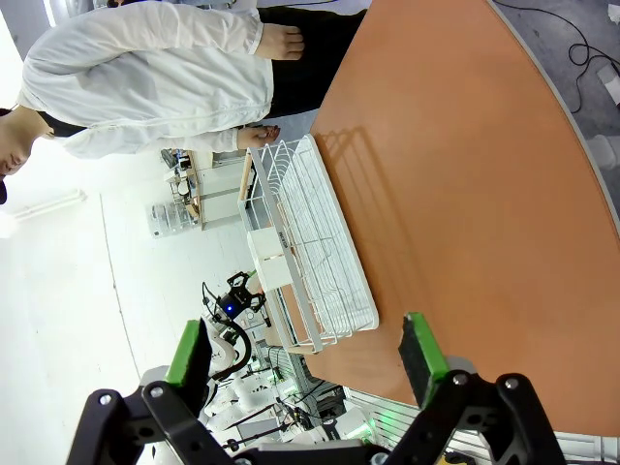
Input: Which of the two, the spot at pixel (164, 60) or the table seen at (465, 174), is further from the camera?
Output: The spot at pixel (164, 60).
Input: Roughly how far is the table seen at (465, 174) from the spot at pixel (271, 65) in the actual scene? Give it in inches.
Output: 21.9 in.
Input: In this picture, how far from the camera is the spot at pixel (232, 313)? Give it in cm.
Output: 105.6 cm.
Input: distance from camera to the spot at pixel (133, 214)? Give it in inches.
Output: 189.2 in.
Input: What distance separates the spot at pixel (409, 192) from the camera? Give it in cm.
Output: 48.7 cm.
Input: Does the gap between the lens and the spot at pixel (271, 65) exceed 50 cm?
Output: Yep.
